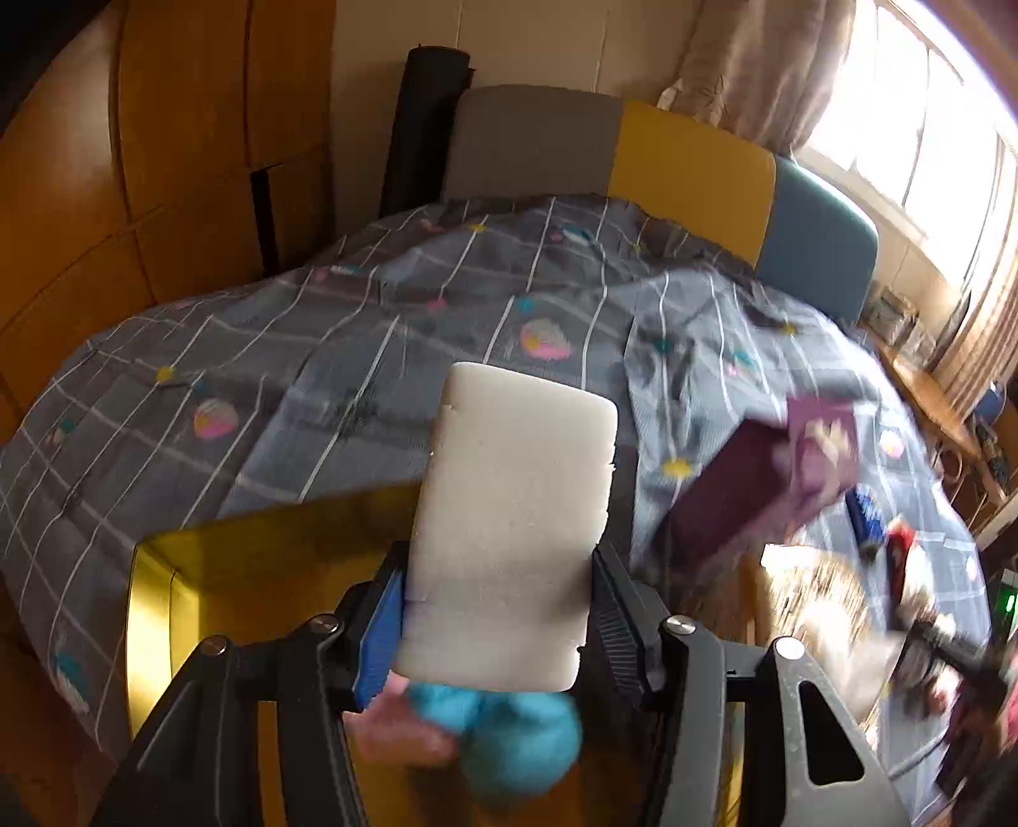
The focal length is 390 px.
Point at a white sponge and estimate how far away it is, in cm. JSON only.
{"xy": [510, 518], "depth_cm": 11.2}
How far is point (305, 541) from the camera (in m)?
0.25
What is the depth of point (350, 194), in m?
1.06
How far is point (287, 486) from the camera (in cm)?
28.7
